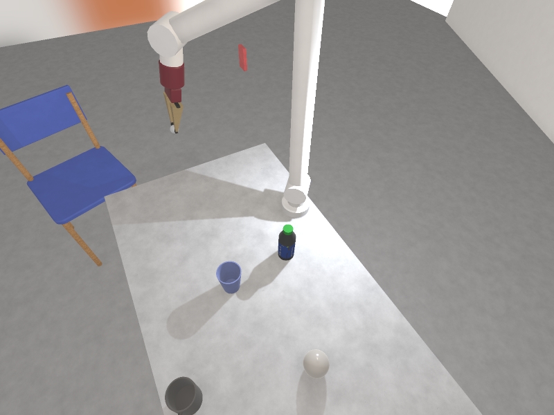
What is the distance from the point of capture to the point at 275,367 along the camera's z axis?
0.819 m

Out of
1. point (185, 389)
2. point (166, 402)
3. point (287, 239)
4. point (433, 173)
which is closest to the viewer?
point (166, 402)

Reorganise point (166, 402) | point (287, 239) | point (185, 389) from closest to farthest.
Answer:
point (166, 402), point (185, 389), point (287, 239)

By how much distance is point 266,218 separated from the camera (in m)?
1.126

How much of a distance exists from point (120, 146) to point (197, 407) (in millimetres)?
2347

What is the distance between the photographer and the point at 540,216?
2217 mm

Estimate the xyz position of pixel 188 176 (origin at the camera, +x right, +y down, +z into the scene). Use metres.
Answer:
(-0.352, -0.123, 1.247)

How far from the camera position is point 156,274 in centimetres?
97.7

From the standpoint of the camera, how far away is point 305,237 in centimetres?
107.8

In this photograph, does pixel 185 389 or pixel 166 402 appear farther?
pixel 185 389

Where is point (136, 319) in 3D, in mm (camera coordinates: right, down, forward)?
(-764, 607, 1698)

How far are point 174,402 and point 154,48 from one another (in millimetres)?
875

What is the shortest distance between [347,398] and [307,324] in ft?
0.663

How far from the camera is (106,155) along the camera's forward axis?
183.8 centimetres

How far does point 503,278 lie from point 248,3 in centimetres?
208.8

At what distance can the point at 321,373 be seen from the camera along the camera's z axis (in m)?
0.766

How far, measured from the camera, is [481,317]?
68.89 inches

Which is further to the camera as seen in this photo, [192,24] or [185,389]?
[185,389]

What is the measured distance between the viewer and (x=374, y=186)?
2362mm

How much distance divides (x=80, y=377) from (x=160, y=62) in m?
1.532

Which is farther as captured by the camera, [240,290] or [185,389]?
[240,290]

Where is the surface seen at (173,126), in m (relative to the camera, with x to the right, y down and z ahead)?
(-0.329, -0.257, 0.996)

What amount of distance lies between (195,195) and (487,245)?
1919 millimetres
